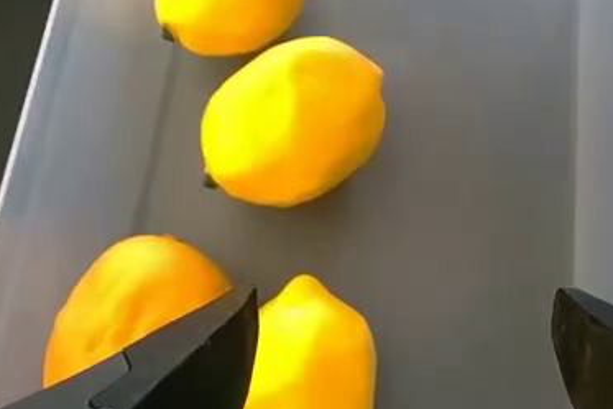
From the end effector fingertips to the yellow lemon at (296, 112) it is 0.083 meters.
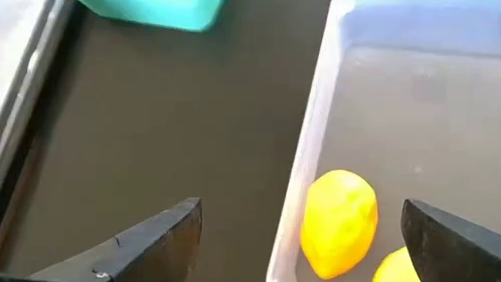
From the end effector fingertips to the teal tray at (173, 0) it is 0.288 meters.
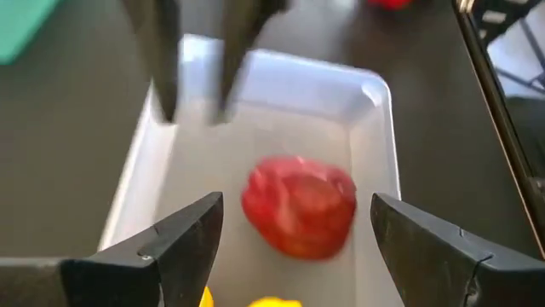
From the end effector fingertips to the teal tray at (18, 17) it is 0.303 meters.
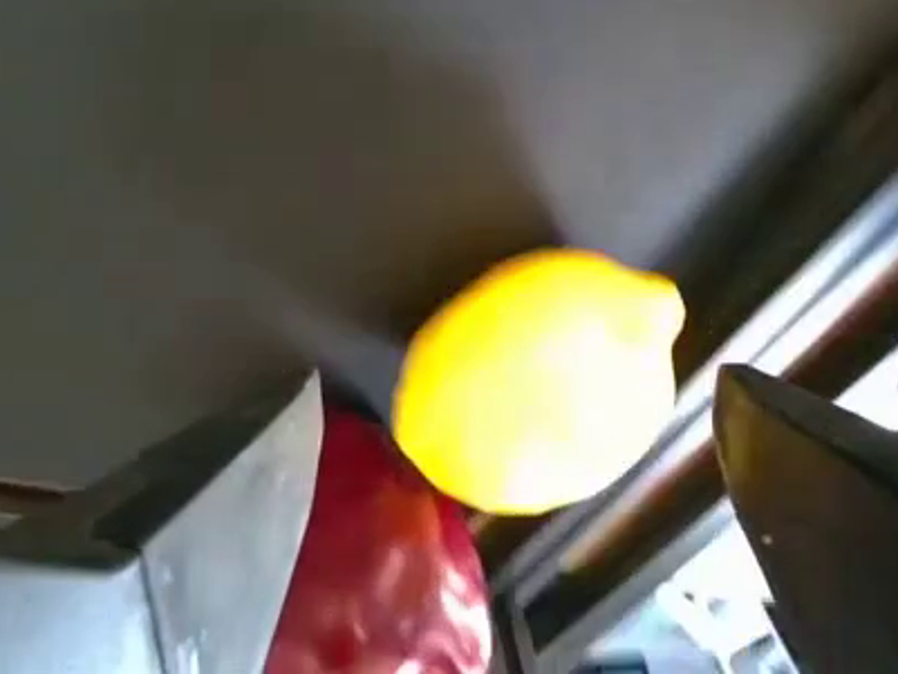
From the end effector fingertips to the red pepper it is 0.072 meters.
